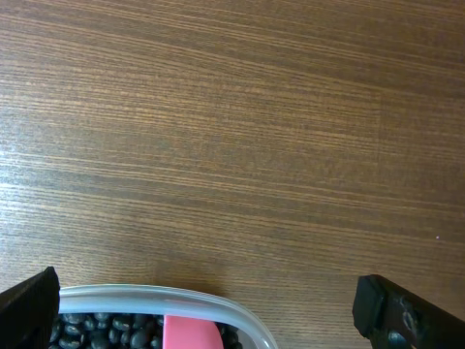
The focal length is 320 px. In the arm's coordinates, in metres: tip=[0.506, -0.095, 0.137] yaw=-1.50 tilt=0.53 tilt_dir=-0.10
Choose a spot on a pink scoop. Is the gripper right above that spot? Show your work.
Pink scoop: at (190, 333)
Where the gripper would land: (193, 236)
Offset right in the image ≈ -0.003 m
Offset up in the image ≈ -0.046 m
Image right, in the arm's axes = (cos(yaw), sin(yaw)) = (cos(-1.50), sin(-1.50)) = (0.071, -0.997)
Image up, in the arm's axes = (-sin(yaw), cos(yaw)) = (0.997, 0.071)
Move = offset right × image right + offset up × image up = -0.003 × (0.071, -0.997) + (-0.046) × (0.997, 0.071) = (-0.046, 0.000) m
Goal = tip + move = (0.506, -0.095) + (-0.046, 0.000) = (0.460, -0.095) m
Distance to move = √((-0.046)² + 0.000²) = 0.046 m
Lined up (within 0.02 m)? 0.046 ≥ 0.02, so no
